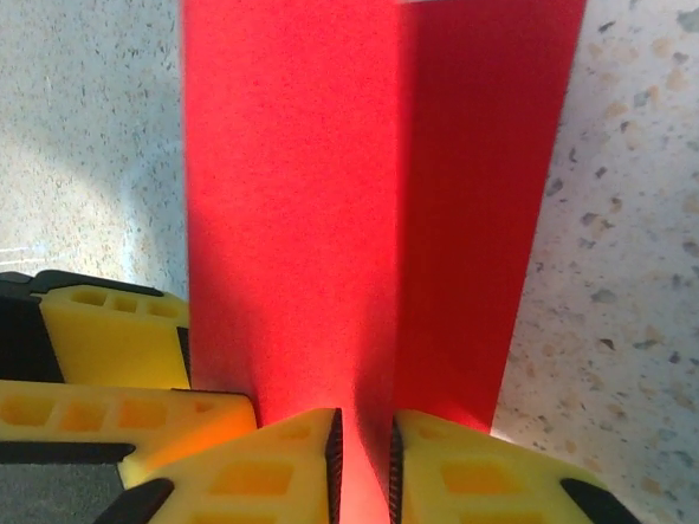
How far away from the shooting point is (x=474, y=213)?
85 millimetres

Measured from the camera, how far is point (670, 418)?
74 mm

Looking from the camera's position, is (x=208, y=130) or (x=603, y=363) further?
(x=208, y=130)

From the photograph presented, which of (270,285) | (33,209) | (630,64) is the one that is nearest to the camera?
(630,64)

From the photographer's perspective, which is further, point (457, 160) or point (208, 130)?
point (208, 130)

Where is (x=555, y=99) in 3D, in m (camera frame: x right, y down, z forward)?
(0.035, -0.028, 0.078)

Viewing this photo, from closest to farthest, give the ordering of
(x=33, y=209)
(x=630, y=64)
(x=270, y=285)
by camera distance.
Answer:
(x=630, y=64), (x=270, y=285), (x=33, y=209)

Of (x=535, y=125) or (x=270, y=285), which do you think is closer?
(x=535, y=125)

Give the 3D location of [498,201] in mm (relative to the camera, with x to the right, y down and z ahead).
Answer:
(27, -11, 84)

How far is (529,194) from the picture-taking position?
0.271 feet

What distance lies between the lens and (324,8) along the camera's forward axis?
0.269ft

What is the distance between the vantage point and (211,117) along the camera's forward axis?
103 mm

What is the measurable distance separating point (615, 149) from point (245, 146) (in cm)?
7.1

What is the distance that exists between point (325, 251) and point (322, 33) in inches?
1.59

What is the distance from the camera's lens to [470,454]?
0.070 meters

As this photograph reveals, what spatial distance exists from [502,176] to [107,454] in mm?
94

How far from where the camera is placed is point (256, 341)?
0.111 meters

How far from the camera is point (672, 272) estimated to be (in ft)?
0.232

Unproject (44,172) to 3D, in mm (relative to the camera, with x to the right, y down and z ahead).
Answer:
(-197, -58, 299)

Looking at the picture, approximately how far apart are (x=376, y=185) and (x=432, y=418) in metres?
0.043

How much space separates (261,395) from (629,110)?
0.098 m

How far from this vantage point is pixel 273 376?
0.362 ft
